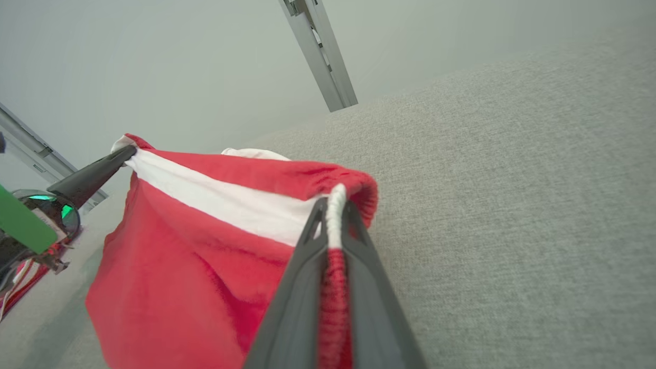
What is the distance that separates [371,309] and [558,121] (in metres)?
0.189

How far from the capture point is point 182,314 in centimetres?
15.7

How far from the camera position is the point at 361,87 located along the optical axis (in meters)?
0.599

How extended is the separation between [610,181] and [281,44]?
58.5 cm

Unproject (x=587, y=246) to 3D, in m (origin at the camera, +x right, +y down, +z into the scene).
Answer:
(0.112, 0.027, 0.109)

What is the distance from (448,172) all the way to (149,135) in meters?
0.863

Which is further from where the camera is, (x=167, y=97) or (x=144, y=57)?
(x=167, y=97)

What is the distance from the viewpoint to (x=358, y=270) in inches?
2.79

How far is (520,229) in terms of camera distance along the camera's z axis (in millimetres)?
126

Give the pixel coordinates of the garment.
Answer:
(198,244)

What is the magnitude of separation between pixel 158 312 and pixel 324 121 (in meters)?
0.246

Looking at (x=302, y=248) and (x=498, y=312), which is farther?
(x=498, y=312)

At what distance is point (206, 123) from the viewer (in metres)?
0.717

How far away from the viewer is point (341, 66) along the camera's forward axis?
579 mm

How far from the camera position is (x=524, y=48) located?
0.499 meters

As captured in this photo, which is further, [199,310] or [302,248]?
[199,310]

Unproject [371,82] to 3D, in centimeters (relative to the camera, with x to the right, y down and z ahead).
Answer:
(9.9, -22.9, 58.9)

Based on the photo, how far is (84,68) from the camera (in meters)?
0.651
